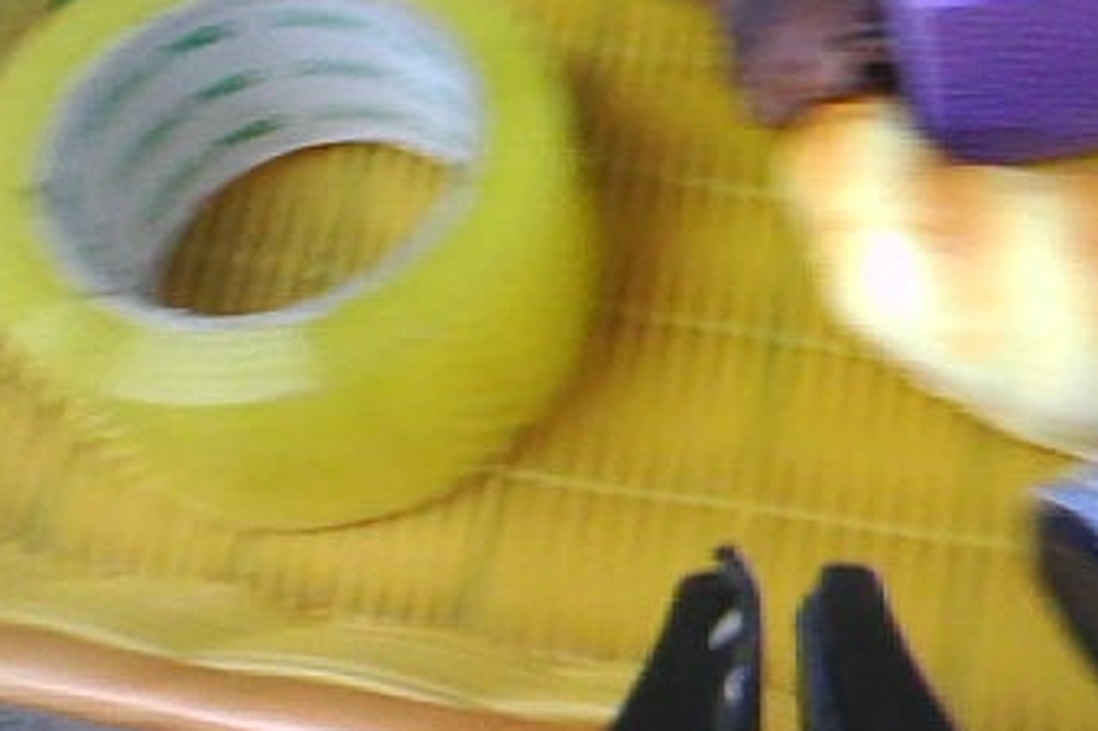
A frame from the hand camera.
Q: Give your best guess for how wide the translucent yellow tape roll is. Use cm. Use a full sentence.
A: Side to side, the width of the translucent yellow tape roll is about 12.2 cm.
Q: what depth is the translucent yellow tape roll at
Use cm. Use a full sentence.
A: In camera coordinates, the translucent yellow tape roll has a depth of 32.7 cm.
